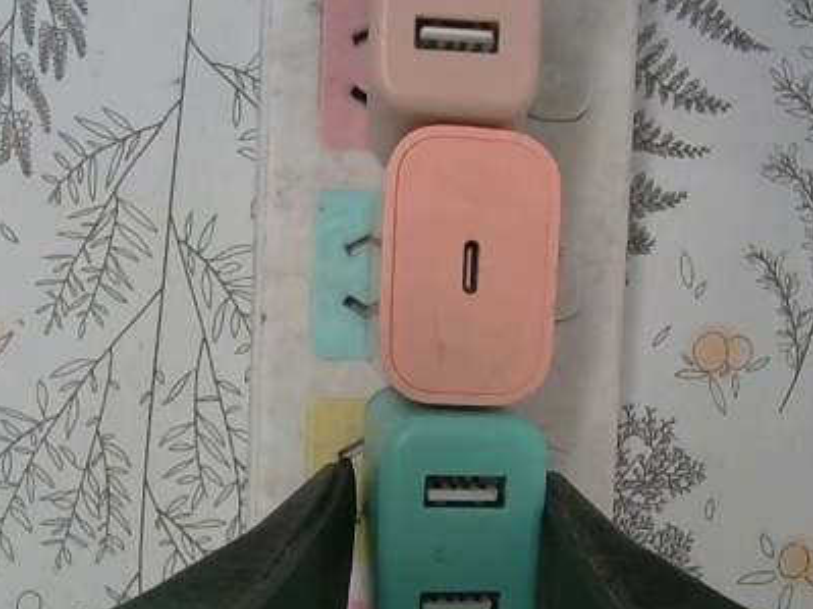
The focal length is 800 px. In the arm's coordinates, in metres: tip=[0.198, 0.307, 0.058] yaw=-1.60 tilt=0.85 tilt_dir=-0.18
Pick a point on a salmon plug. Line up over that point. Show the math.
Salmon plug: at (471, 265)
Spot straight below the gripper: (440, 486)
Offset right in the image ≈ 0.001 m
Offset up in the image ≈ 0.038 m
Image right, in the arm's axes = (cos(yaw), sin(yaw)) = (cos(-1.60), sin(-1.60)) = (-0.029, -1.000)
Image up, in the arm's axes = (-sin(yaw), cos(yaw)) = (1.000, -0.029)
Move = offset right × image right + offset up × image up = 0.001 × (-0.029, -1.000) + 0.038 × (1.000, -0.029) = (0.038, -0.002) m
Goal = tip + move = (0.198, 0.307) + (0.038, -0.002) = (0.236, 0.305) m
Length of the move = √(0.038² + (-0.002)²) = 0.038 m
Lined up already (within 0.02 m)? 0.038 ≥ 0.02, so no
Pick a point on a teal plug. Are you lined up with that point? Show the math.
Teal plug: at (455, 563)
Spot straight below the gripper: (440, 486)
Offset right in the image ≈ -0.002 m
Offset up in the image ≈ -0.007 m
Image right, in the arm's axes = (cos(yaw), sin(yaw)) = (cos(-1.60), sin(-1.60)) = (-0.029, -1.000)
Image up, in the arm's axes = (-sin(yaw), cos(yaw)) = (1.000, -0.029)
Move = offset right × image right + offset up × image up = -0.002 × (-0.029, -1.000) + (-0.007) × (1.000, -0.029) = (-0.007, 0.002) m
Goal = tip + move = (0.198, 0.307) + (-0.007, 0.002) = (0.191, 0.309) m
Length of the move = √((-0.007)² + 0.002²) = 0.007 m
Lined up (within 0.02 m)? 0.007 < 0.02, so yes
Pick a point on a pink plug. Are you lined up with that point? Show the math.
Pink plug: at (451, 1)
Spot straight below the gripper: (440, 486)
Offset right in the image ≈ -0.003 m
Offset up in the image ≈ 0.076 m
Image right, in the arm's axes = (cos(yaw), sin(yaw)) = (cos(-1.60), sin(-1.60)) = (-0.029, -1.000)
Image up, in the arm's axes = (-sin(yaw), cos(yaw)) = (1.000, -0.029)
Move = offset right × image right + offset up × image up = -0.003 × (-0.029, -1.000) + 0.076 × (1.000, -0.029) = (0.076, 0.001) m
Goal = tip + move = (0.198, 0.307) + (0.076, 0.001) = (0.274, 0.308) m
Length of the move = √(0.076² + 0.001²) = 0.076 m
Lined up (within 0.02 m)? 0.076 ≥ 0.02, so no
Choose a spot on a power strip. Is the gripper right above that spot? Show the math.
Power strip: at (593, 306)
Spot straight below the gripper: (440, 486)
Offset right in the image ≈ 0.036 m
Offset up in the image ≈ 0.035 m
Image right, in the arm's axes = (cos(yaw), sin(yaw)) = (cos(-1.60), sin(-1.60)) = (-0.029, -1.000)
Image up, in the arm's axes = (-sin(yaw), cos(yaw)) = (1.000, -0.029)
Move = offset right × image right + offset up × image up = 0.036 × (-0.029, -1.000) + 0.035 × (1.000, -0.029) = (0.034, -0.037) m
Goal = tip + move = (0.198, 0.307) + (0.034, -0.037) = (0.232, 0.270) m
Length of the move = √(0.034² + (-0.037)²) = 0.050 m
Lined up (within 0.02 m)? 0.050 ≥ 0.02, so no
